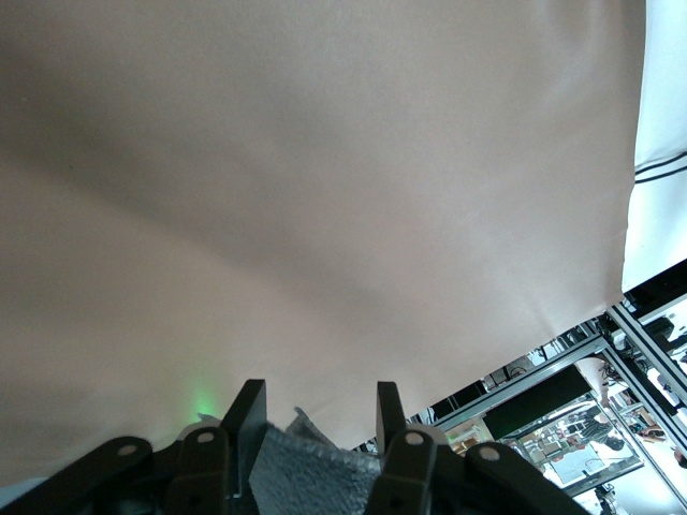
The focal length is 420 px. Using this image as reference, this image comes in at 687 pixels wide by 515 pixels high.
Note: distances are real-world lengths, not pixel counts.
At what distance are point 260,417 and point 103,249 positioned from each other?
346 millimetres

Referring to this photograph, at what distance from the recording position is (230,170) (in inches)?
15.80

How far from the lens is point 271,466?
0.534 feet

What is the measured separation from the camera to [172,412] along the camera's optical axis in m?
0.756

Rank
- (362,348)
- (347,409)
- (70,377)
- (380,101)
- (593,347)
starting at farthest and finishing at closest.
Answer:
(593,347) > (347,409) > (362,348) > (70,377) > (380,101)

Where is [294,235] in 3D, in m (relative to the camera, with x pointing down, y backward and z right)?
(-0.032, -0.506, -0.063)

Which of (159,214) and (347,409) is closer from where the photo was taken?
(159,214)

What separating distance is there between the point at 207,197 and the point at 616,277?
1098mm

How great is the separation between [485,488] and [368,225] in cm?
45.5

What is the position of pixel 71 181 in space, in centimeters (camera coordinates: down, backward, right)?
(-6.8, -35.1, -23.5)

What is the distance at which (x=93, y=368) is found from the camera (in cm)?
56.6

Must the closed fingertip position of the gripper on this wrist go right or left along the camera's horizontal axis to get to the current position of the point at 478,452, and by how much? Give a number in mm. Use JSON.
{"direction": "right", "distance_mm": 45}

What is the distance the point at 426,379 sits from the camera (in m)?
1.178

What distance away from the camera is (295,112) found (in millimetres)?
379

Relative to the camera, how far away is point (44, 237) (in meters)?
0.383

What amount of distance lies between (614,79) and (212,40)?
1.540 ft

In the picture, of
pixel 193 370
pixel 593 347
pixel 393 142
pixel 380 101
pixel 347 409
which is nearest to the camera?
pixel 380 101

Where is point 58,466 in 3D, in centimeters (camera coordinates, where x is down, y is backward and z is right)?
(37.4, -75.6, -52.9)

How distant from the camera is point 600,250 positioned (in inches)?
35.57

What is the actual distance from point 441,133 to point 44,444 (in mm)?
776

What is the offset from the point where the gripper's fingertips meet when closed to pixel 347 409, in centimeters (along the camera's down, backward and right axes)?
(33.5, -95.7, 1.1)

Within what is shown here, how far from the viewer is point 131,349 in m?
0.563

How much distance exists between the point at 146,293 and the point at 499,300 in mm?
718

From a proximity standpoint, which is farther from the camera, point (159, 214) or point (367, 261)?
point (367, 261)

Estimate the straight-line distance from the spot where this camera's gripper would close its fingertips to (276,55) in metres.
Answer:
0.289

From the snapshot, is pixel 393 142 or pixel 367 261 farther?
pixel 367 261

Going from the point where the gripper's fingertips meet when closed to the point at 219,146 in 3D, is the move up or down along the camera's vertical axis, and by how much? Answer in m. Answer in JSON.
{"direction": "up", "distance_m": 0.167}
